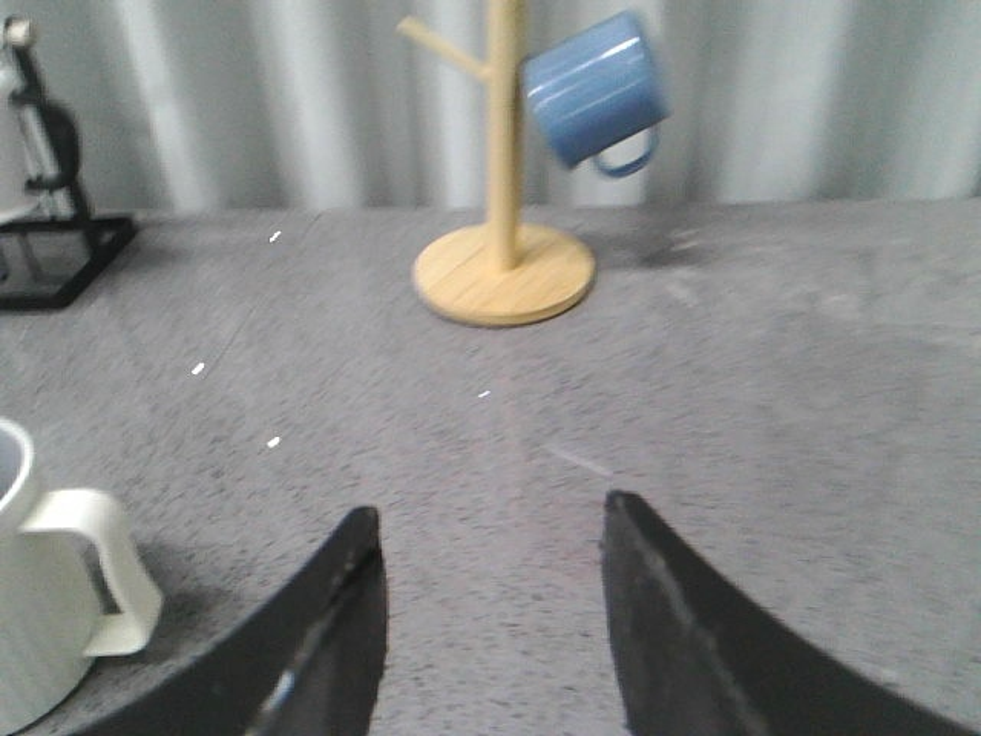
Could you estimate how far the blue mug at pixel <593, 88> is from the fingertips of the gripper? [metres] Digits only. 0.357
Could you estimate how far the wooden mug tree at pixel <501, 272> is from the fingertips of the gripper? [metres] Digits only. 0.420
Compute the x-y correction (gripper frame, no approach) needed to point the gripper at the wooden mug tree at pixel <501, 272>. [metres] right 0.005, then down 0.063
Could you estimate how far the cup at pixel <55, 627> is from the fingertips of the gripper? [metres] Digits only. 0.238
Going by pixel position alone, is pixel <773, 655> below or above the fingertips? below
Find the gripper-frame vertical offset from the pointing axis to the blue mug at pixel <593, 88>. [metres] up 0.060
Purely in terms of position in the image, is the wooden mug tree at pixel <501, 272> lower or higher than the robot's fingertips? higher
